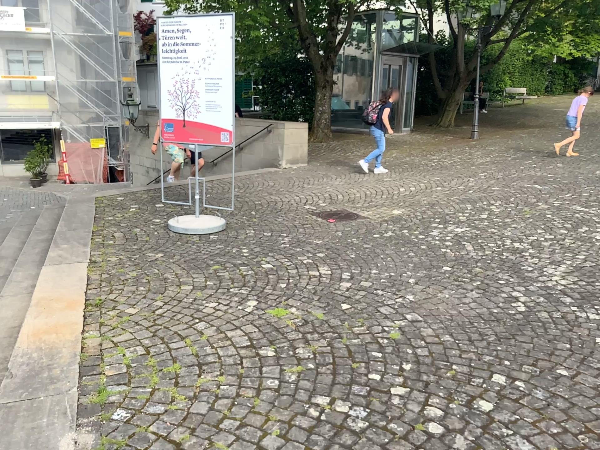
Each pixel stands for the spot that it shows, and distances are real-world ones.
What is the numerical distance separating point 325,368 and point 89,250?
9.80 feet

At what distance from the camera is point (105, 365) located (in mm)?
2670

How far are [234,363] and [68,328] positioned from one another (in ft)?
3.75

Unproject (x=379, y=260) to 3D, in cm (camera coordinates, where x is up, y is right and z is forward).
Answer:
(-32, 77, 456)

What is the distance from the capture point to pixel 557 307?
3.55m

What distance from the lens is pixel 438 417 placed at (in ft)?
7.57

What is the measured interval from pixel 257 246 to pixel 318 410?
2.70m

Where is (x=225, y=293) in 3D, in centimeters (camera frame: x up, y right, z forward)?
(-50, -52, 370)

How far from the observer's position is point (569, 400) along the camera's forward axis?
8.05 feet

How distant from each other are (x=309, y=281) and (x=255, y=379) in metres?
1.50

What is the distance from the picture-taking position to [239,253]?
4.68 m

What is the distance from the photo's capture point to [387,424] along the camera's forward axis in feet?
7.38

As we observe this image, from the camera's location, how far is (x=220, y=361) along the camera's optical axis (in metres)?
2.76

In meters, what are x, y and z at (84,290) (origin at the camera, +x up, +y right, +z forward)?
(-0.48, -1.54, 3.67)

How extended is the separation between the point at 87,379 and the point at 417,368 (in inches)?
68.3

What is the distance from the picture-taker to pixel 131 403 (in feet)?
7.70

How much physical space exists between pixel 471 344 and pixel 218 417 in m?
1.60

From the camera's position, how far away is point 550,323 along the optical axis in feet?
10.8
